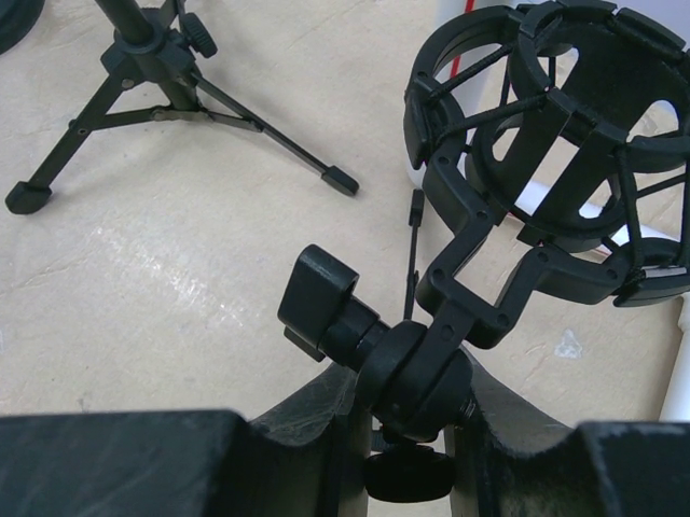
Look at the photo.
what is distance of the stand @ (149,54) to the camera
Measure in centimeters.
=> about 22.0cm
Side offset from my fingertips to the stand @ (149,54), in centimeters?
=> 12.5cm to the left
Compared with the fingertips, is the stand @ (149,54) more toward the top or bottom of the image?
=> top
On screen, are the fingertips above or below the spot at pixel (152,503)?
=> above
